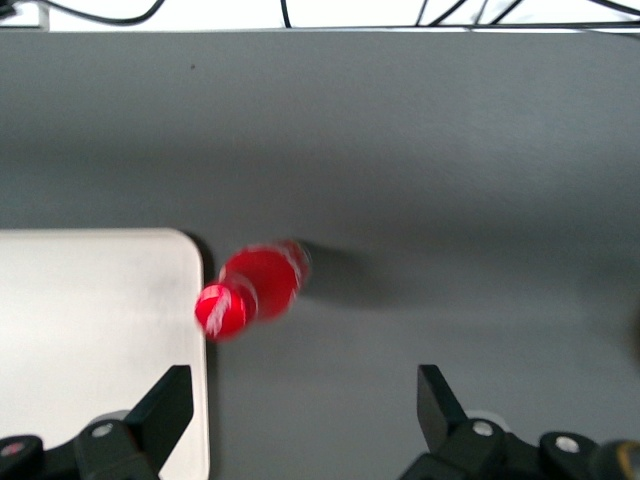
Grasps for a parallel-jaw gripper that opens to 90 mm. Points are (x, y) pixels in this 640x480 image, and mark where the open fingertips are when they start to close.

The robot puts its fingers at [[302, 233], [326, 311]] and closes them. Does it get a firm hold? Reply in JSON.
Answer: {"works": false, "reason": "misses"}

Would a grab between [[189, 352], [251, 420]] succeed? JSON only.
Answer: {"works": false, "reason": "misses"}

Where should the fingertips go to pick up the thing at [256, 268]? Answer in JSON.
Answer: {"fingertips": [[199, 260], [290, 322]]}

